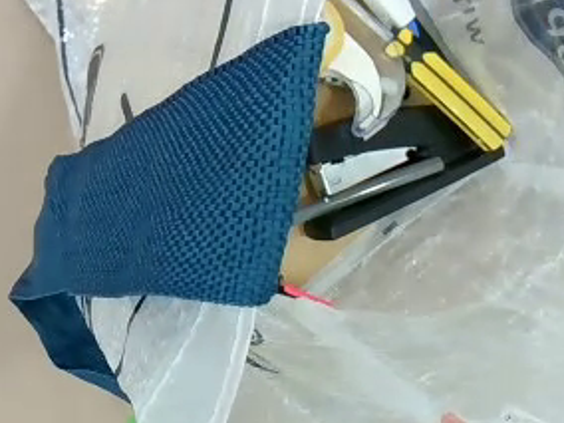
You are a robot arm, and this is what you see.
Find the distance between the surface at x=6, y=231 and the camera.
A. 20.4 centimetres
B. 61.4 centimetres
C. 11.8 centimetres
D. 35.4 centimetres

D

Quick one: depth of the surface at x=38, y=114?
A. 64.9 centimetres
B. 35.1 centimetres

B

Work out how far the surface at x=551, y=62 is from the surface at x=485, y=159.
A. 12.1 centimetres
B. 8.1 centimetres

B

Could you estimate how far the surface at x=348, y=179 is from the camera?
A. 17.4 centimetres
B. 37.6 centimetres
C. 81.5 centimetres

B

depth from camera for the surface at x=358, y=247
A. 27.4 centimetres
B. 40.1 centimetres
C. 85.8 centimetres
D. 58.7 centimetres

B

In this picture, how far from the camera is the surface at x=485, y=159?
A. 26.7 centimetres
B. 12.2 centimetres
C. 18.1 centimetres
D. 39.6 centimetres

D

